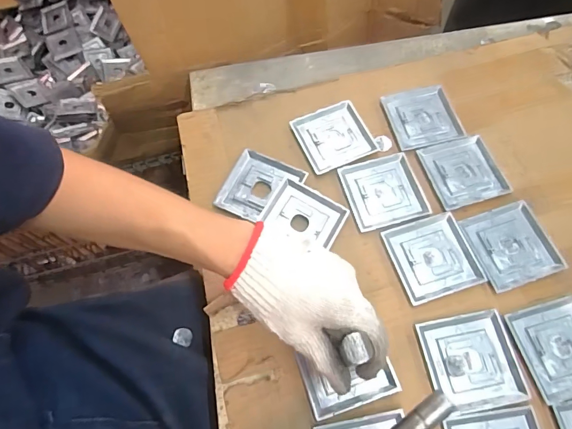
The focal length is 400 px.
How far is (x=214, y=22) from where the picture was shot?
0.632 meters

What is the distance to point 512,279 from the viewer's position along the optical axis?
1.452 feet

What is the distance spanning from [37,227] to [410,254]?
377 millimetres

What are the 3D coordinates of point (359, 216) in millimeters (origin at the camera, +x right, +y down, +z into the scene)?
(90, 2, 481)

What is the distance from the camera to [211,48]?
0.665m

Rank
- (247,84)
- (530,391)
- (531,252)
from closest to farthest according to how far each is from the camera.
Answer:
(530,391)
(531,252)
(247,84)

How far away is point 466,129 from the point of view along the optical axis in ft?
1.736

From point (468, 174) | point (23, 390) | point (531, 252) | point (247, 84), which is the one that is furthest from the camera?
point (247, 84)

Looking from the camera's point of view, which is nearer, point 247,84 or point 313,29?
point 247,84

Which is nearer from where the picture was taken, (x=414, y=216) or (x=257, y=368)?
(x=257, y=368)

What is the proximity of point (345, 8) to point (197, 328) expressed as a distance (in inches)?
23.20

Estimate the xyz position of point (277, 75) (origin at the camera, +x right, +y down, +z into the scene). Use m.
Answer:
(-0.013, -0.204, 0.581)

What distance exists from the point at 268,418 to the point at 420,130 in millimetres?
396

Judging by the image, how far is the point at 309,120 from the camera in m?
0.538

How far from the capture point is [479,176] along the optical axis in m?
0.499

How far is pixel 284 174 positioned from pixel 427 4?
44.7 centimetres

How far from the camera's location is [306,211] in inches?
18.95

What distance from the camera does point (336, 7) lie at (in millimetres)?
693

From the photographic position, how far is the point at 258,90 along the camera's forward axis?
57.0 centimetres

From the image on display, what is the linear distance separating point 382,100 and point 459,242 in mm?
220

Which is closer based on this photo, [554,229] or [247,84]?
[554,229]

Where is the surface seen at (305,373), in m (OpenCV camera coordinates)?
(0.021, 0.166, 0.414)

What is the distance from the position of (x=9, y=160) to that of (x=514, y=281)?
498 mm
